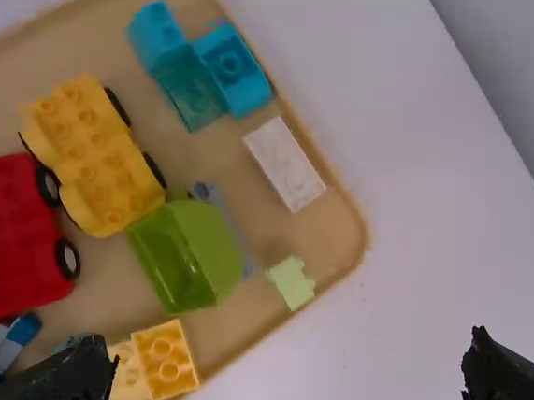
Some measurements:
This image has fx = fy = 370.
Smaller in real life: the tiny pale green block located at (293,282) or the white block located at (285,164)? The tiny pale green block.
Is the white block located at (285,164) to the right of the green hollow block located at (186,255) or to the left of it, in the image? Right.
Given that the green hollow block located at (186,255) won't move, must the tiny pale green block located at (293,282) go left or right to reach it? Left.
Image question: is the white block located at (285,164) up or down from the green hollow block located at (186,255)? Up.
To head to the tiny pale green block located at (293,282), should the white block located at (285,164) move down or up in the image? Down.
